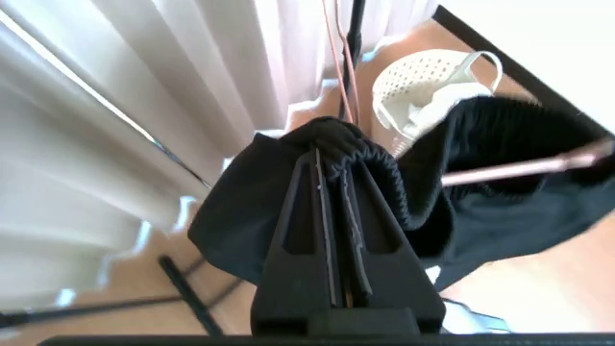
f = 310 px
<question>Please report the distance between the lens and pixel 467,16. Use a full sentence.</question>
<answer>The range from the camera to pixel 467,16 is 150.9 centimeters.</answer>
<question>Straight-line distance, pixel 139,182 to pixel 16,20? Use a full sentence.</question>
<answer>Taking depth into account, pixel 139,182 and pixel 16,20 are 50.9 centimeters apart.</answer>
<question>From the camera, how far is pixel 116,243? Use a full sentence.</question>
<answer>The distance from the camera to pixel 116,243 is 107.8 centimeters.</answer>
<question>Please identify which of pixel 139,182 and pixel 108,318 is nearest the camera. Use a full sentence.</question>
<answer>In this photo, of pixel 139,182 and pixel 108,318, the one closer to the camera is pixel 139,182.</answer>
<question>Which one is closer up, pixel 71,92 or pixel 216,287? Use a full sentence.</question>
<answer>Looking at pixel 71,92 and pixel 216,287, what sits nearer the lens is pixel 71,92.</answer>
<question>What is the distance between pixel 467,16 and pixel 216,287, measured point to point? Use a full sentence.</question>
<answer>From pixel 467,16 to pixel 216,287 it is 167.1 centimeters.</answer>
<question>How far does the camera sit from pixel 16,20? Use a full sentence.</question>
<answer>Looking through the camera, pixel 16,20 is about 44.8 centimeters away.</answer>
